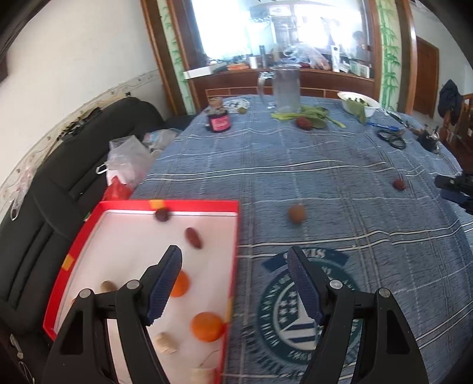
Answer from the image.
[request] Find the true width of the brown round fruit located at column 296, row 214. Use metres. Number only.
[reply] 0.025
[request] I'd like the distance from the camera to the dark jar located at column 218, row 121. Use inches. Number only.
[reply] 17.1
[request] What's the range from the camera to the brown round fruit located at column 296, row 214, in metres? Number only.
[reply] 0.222
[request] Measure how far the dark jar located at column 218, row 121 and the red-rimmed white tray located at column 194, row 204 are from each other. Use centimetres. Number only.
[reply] 27.6
